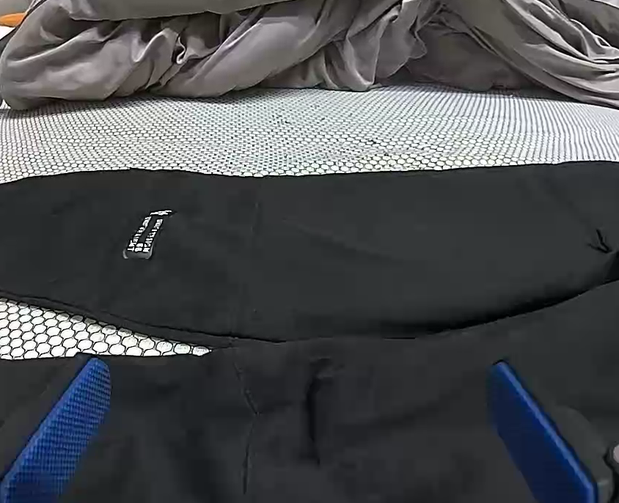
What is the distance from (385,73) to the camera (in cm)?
84.0

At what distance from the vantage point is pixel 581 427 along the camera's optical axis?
0.252 feet

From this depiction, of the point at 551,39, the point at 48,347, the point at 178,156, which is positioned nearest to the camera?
the point at 48,347

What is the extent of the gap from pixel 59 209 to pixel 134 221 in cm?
9.9

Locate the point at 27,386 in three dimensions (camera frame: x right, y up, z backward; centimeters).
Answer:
(-15.3, -7.5, -20.6)

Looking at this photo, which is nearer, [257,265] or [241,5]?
[257,265]

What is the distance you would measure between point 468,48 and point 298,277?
2.586ft

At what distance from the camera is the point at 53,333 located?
0.259m

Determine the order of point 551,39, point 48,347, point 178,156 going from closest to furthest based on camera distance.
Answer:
point 48,347 < point 178,156 < point 551,39

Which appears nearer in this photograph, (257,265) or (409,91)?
(257,265)

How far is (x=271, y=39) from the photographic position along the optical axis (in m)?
0.697

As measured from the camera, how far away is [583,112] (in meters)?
0.794

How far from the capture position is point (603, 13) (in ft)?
2.719

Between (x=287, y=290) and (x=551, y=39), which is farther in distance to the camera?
(x=551, y=39)

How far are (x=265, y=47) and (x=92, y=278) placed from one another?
54.8cm

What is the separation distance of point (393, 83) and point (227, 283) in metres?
0.733

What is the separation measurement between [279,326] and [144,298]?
0.093m

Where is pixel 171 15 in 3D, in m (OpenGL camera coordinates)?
(-0.225, 0.390, -0.654)

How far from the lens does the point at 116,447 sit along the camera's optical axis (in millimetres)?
182

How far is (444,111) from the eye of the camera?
2.416 feet

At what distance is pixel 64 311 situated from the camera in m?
0.273

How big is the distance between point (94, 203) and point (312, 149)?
276mm

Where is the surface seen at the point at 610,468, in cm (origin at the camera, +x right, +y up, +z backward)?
(5.7, -4.1, -6.5)
